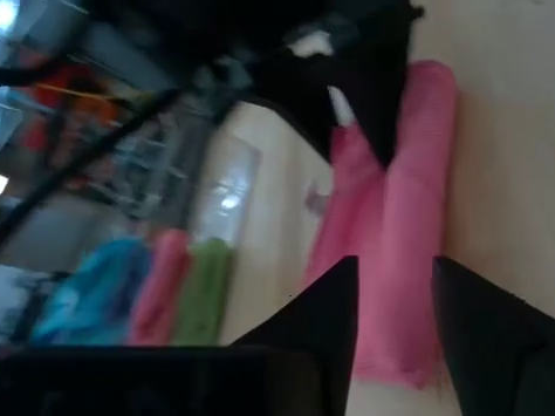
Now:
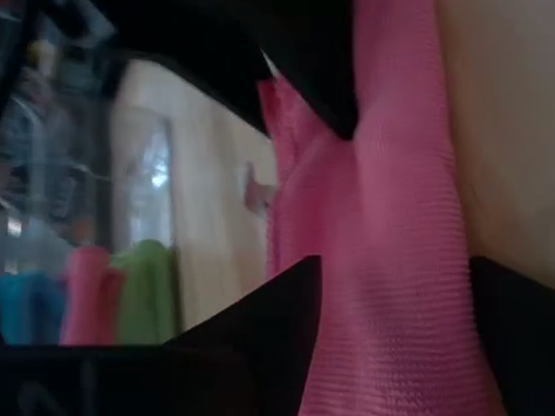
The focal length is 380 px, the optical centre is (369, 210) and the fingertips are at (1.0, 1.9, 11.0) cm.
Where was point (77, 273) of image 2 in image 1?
[166, 247]
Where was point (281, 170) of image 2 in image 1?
[335, 189]
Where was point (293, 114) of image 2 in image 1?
[352, 150]
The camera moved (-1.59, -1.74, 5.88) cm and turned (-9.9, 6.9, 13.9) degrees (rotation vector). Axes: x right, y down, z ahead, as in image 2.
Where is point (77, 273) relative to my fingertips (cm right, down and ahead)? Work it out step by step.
Same point in image 1: (166, 247)
Lens distortion: small
Without the rotation = (166, 247) rotated by (9.9, -6.9, -13.9) degrees = (115, 238)
Disparity in x = 115 − 77 = 38 px
Pixels from centre = 115 − 369 = -254 px
Depth = (focal length × move right − pixels from centre × move ahead) ÷ disparity = (380 × (-1.59) − (-254) × 5.88) ÷ 38 = (-604.2 − (-1493.52)) ÷ 38 = 889.32 ÷ 38 = 23.4 cm
Right of the camera ≈ -18.2 cm
Down from the camera ≈ 3.9 cm
Offset = (right, down, depth) − fingertips = (-18.2, 3.9, 23.4) − (1.0, 1.9, 11.0) = (-19.2, 2.0, 12.4) cm
Between the fingers? no
